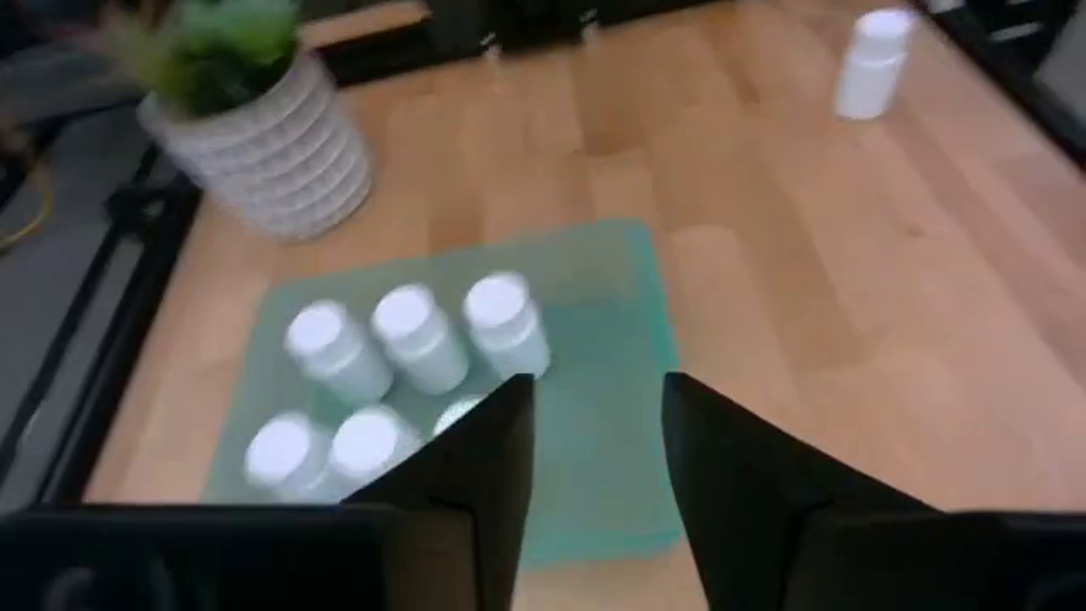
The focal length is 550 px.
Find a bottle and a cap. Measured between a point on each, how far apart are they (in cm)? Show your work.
Bottle: pixel (499, 306), depth ≈ 30.6 cm
Cap: pixel (884, 26), depth ≈ 38.8 cm
Offset across the image ≈ 33.4 cm
Depth offset = 38.8 - 30.6 = 8.2 cm
Total distance = √(offset across the image² + depth offset²) = √(33.4² + 8.2²) = 34.4 cm
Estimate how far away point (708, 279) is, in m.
0.377
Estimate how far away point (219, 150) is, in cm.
39.0
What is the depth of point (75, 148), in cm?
234.4
